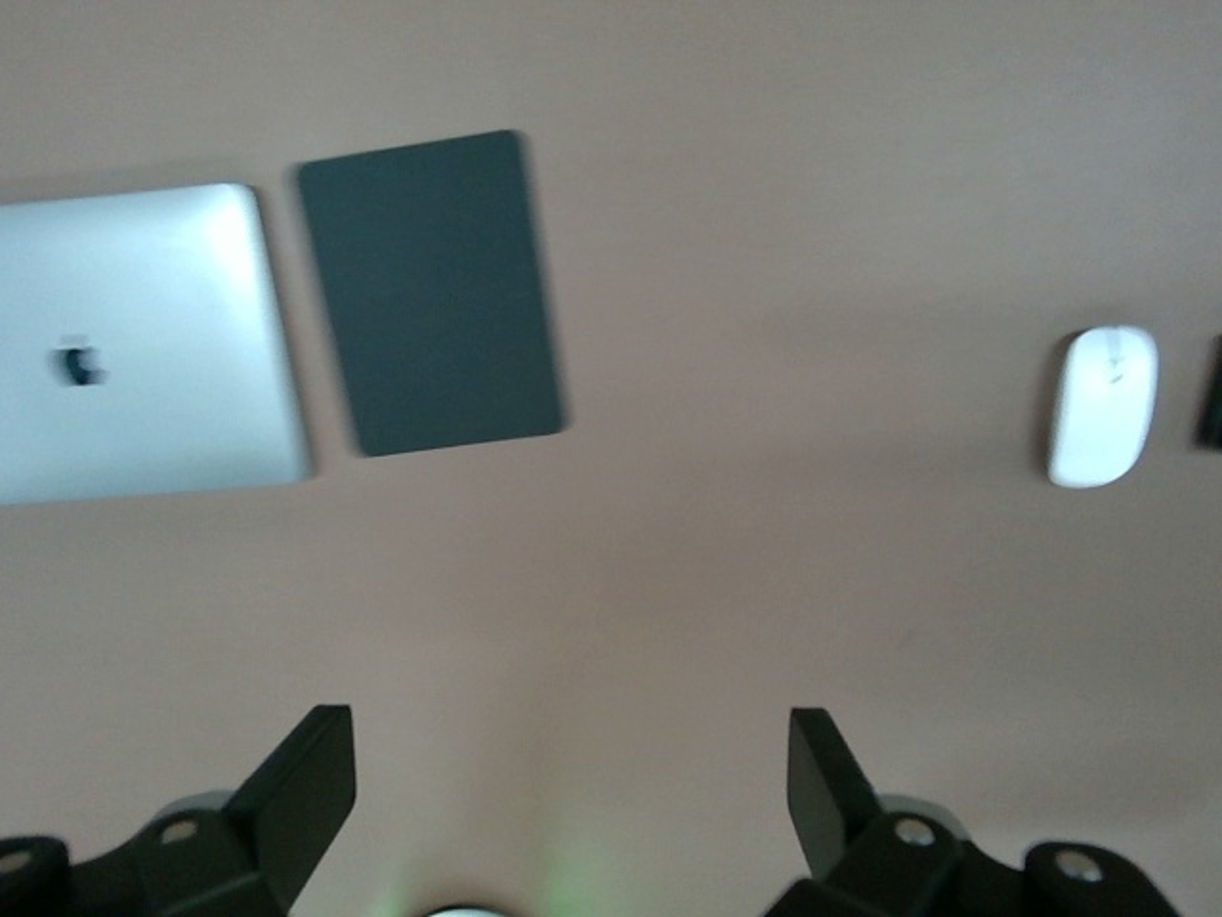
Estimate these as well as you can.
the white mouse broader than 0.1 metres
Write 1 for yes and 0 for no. 0
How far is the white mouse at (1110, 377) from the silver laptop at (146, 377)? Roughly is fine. 0.68 metres.
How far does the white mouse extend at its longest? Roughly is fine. 0.11 metres.
